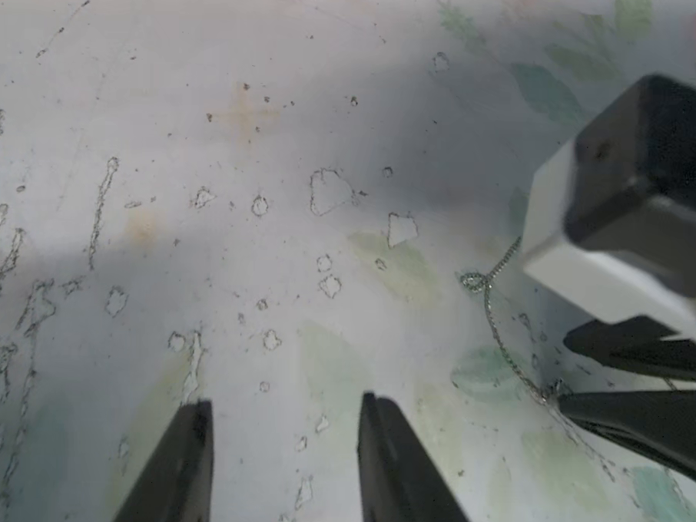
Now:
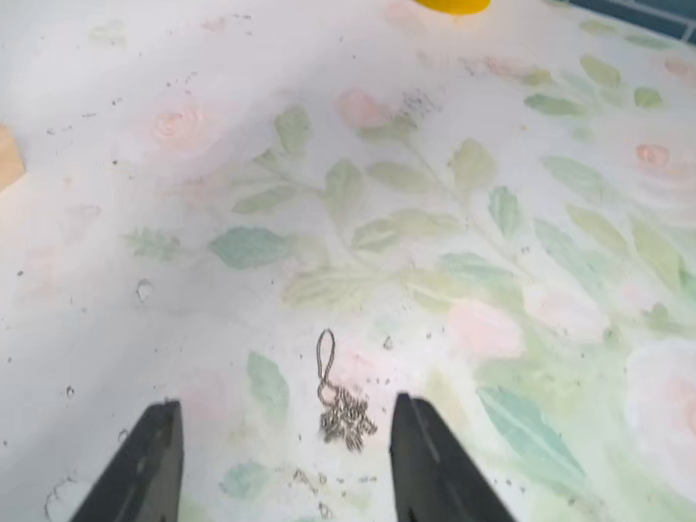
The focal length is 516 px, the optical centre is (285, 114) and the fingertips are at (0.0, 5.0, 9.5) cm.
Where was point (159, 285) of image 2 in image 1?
[455, 68]
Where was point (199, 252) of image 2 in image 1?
[500, 64]
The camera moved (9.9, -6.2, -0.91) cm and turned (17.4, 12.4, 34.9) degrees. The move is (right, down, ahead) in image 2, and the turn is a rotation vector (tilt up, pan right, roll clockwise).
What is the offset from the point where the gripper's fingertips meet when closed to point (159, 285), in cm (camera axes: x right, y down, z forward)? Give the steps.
Same point in image 1: (455, 68)
Lens distortion: small
With the camera's turn undone = (455, 68) rotated by (-17.4, -12.4, -34.9) degrees = (335, 163)
Shift in x = 335 - 159 = 176 px
Pixels from centre = 335 - 285 = 50 px
Depth = (focal length · move right - pixels from centre · move ahead) / shift = (516 · 9.9 - 50 · (-0.91)) / 176 = (5108.4 - (-45.5)) / 176 = 5153.9 / 176 = 29.3 cm
Right of the camera ≈ -7.1 cm
Down from the camera ≈ 9.1 cm
From the fingertips = (right, down, depth) - fingertips = (-7.1, 9.1, 29.3) - (0.0, 5.0, 9.5) = (-7.1, 4.1, 19.8) cm
Would closing now pinch that exact spot? no
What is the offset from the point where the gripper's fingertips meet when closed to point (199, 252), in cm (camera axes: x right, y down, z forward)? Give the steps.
Same point in image 1: (500, 64)
Lens distortion: small
With the camera's turn undone = (500, 64) rotated by (-17.4, -12.4, -34.9) degrees = (365, 136)
Shift in x = 365 - 199 = 166 px
Pixels from centre = 365 - 285 = 80 px
Depth = (focal length · move right - pixels from centre · move ahead) / shift = (516 · 9.9 - 80 · (-0.91)) / 166 = (5108.4 - (-72.8)) / 166 = 5181.2 / 166 = 31.2 cm
Right of the camera ≈ -5.2 cm
Down from the camera ≈ 7.7 cm
From the fingertips = (right, down, depth) - fingertips = (-5.2, 7.7, 31.2) - (0.0, 5.0, 9.5) = (-5.2, 2.7, 21.7) cm
Would closing now pinch that exact spot? no
